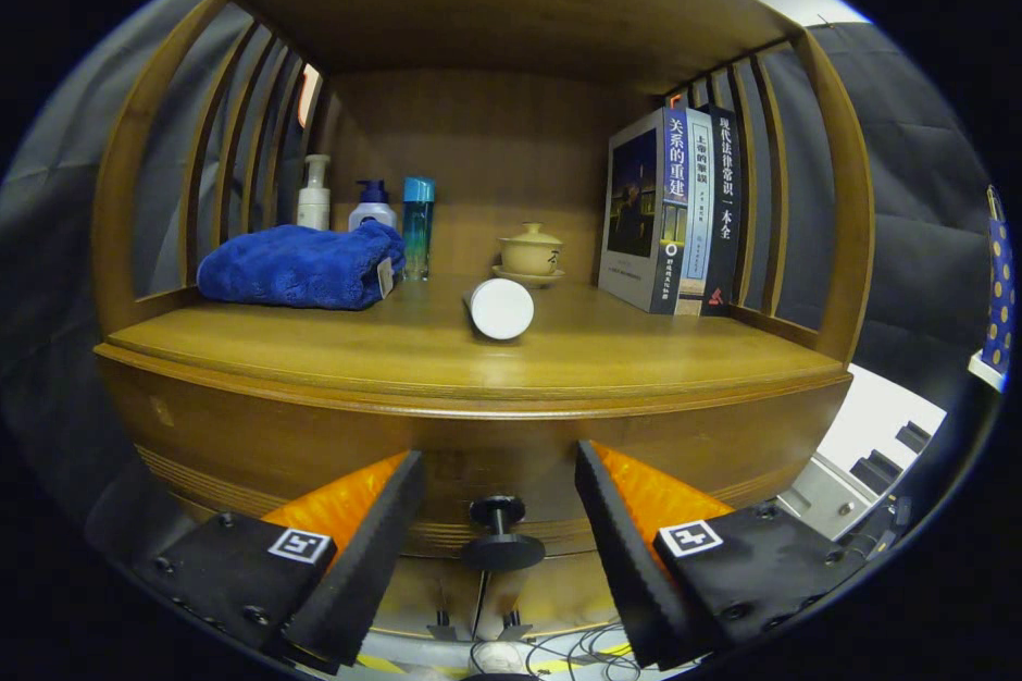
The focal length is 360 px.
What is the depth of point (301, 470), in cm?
14.6
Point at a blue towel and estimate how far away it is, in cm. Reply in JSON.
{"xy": [286, 264], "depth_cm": 26.1}
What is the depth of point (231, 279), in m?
0.255
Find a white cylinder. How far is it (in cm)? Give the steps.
Location: (499, 302)
Opposite edges: (473, 322), (528, 294)
Apparent span = √((528 − 473)² + (322 − 294)²) = 62 px
Real span ≈ 4.0 cm
Distance from the camera = focal length × real span / apparent span = 360 × 4.0 / 62 = 23.2 cm
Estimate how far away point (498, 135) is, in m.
0.481
